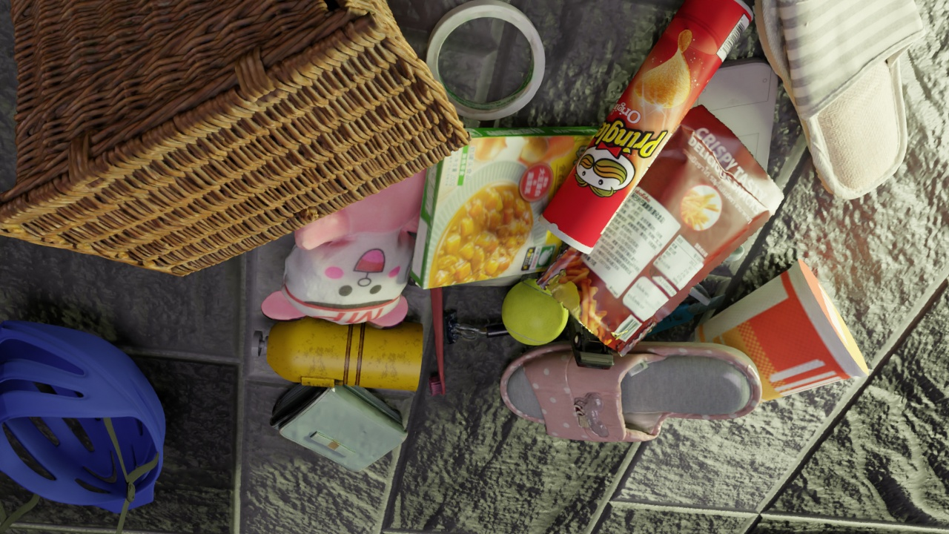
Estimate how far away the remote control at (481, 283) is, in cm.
63.0
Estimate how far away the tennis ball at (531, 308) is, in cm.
67.0
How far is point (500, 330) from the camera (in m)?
0.70
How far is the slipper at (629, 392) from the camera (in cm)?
69.3
